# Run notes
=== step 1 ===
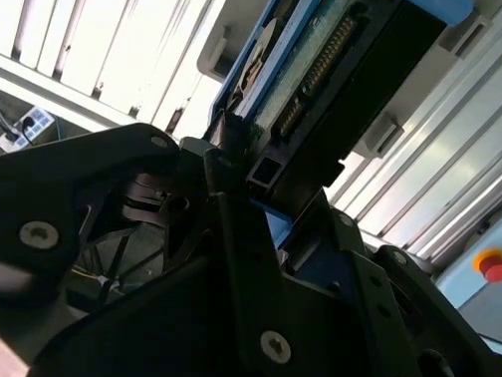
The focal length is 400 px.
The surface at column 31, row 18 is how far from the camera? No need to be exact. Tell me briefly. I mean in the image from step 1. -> Its depth is about 346 millimetres.
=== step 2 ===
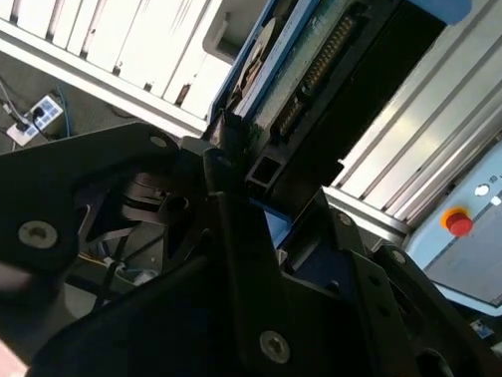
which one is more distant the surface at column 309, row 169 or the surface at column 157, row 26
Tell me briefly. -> The surface at column 157, row 26 is further.
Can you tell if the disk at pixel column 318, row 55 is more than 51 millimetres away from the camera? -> yes
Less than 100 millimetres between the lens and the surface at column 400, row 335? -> yes
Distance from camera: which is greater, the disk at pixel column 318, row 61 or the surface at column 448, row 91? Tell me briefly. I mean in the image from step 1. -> My answer is the surface at column 448, row 91.
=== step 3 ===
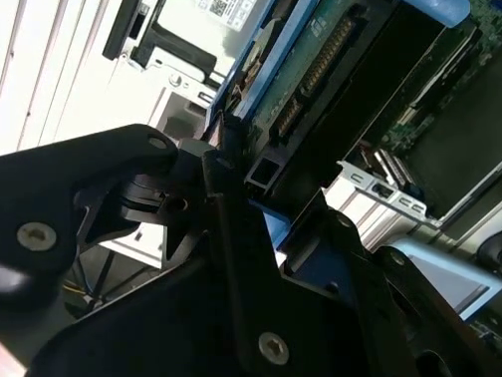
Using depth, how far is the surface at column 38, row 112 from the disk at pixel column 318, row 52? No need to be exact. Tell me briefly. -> My estimate is 490 millimetres.
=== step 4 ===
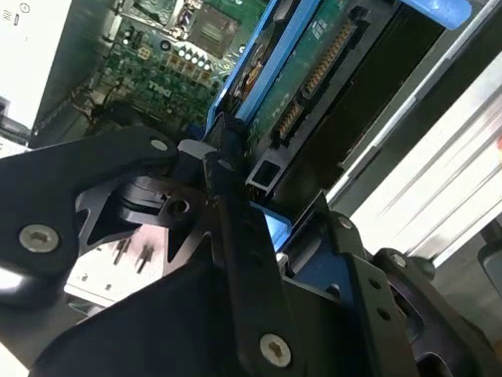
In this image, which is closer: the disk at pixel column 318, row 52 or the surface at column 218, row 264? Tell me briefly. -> Going with the surface at column 218, row 264.
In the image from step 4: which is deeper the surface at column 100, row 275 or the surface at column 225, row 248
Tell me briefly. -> The surface at column 100, row 275 is further away.
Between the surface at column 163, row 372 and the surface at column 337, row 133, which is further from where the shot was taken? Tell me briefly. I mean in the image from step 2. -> The surface at column 337, row 133 is further.
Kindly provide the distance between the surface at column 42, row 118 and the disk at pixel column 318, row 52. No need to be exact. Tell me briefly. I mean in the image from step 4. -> I'd say 279 millimetres.
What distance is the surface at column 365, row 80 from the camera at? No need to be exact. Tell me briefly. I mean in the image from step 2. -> Maybe 103 millimetres.
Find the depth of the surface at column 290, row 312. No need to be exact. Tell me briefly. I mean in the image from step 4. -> That's 74 millimetres.
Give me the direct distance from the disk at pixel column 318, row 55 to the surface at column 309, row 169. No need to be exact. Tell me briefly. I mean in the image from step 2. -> ~32 millimetres
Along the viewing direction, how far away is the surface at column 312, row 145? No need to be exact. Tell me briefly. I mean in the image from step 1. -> I'd estimate 111 millimetres.
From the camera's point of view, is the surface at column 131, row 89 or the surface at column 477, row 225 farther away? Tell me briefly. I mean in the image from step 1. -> The surface at column 477, row 225, by depth.
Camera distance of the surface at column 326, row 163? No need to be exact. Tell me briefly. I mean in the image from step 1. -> 114 millimetres.
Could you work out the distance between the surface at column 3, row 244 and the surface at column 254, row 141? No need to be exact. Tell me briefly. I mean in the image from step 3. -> Somewhere around 85 millimetres.
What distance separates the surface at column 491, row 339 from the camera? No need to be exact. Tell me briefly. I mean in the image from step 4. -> The camera is 2059 millimetres from the surface at column 491, row 339.
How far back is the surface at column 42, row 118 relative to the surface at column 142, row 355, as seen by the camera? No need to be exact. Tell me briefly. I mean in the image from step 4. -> It's 253 millimetres deeper.
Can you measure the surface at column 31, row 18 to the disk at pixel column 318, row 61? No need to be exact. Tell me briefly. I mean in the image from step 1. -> Roughly 346 millimetres in a straight line.
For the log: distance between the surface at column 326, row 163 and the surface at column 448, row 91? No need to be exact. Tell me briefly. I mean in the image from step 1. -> I get 334 millimetres.
